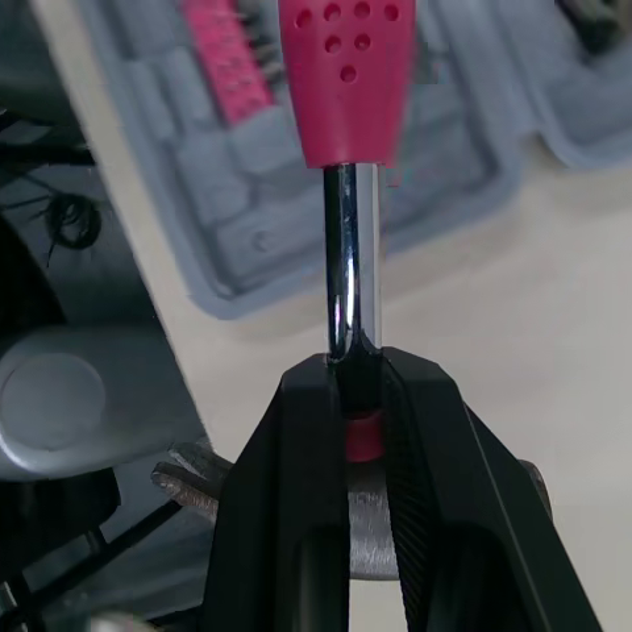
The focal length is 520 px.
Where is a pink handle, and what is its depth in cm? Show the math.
Pixel: (349, 49)
Edge pixels: (290, 83), (408, 83)
Size in the image = 408 - 290 = 118 px
True size ≈ 2.0 cm
Depth = focal length * true size / size in the image = 520 * 2.0 / 118 = 8.8 cm
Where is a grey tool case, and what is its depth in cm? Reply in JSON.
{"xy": [236, 191], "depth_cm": 18.6}
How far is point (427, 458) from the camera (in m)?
0.063
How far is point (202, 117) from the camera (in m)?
0.184
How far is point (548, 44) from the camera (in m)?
0.160
